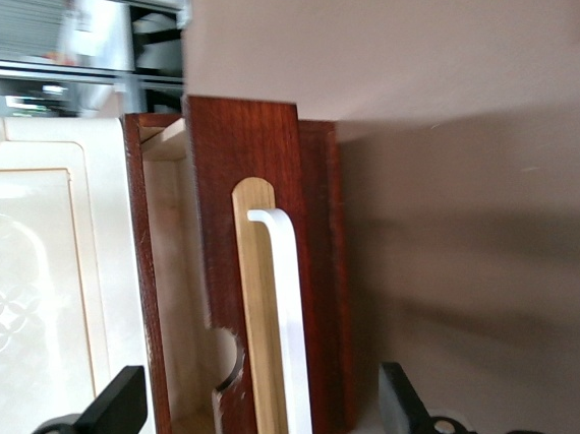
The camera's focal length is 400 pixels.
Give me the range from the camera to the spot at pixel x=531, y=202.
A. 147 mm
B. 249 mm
B

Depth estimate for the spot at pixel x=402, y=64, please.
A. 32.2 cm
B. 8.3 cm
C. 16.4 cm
A

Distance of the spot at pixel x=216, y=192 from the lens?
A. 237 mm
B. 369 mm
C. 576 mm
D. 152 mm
A

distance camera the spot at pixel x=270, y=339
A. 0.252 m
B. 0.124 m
A

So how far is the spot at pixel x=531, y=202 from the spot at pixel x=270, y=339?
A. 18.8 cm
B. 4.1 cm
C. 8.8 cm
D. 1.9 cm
A

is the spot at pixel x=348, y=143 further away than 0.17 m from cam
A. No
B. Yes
B

